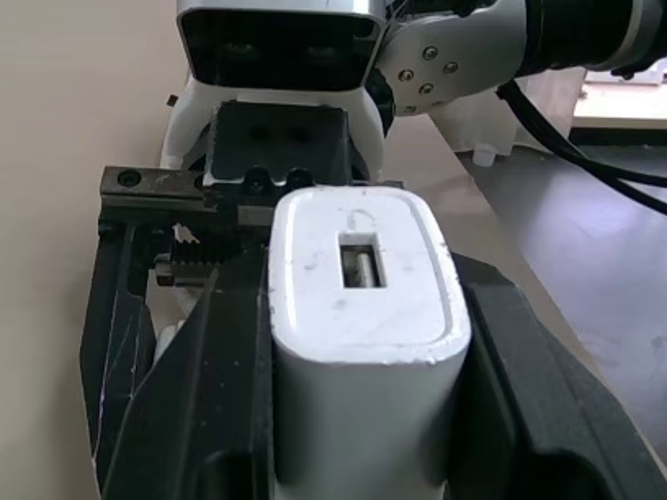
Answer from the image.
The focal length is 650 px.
what is distance of the white charger to the camera -> About 2.7 inches.
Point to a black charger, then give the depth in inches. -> Black charger not visible.
